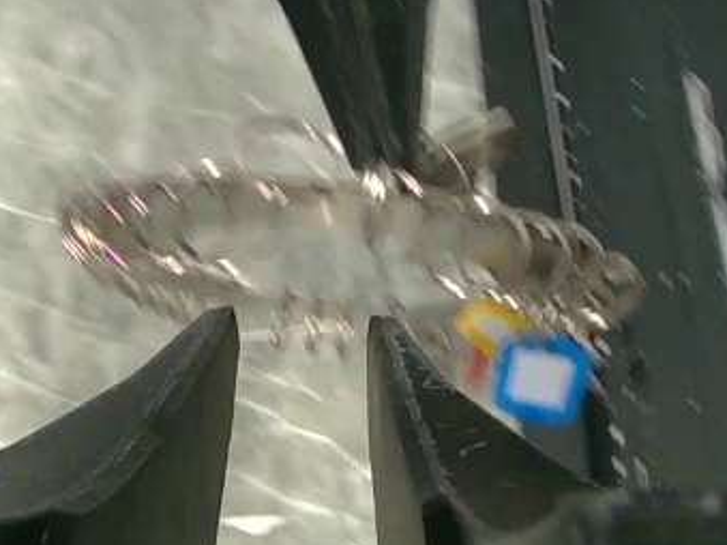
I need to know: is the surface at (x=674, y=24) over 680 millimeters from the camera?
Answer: no
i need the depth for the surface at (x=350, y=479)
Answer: 36.0 centimeters
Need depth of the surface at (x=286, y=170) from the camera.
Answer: 40.3 centimeters
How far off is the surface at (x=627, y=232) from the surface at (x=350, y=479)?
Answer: 16.6 centimeters
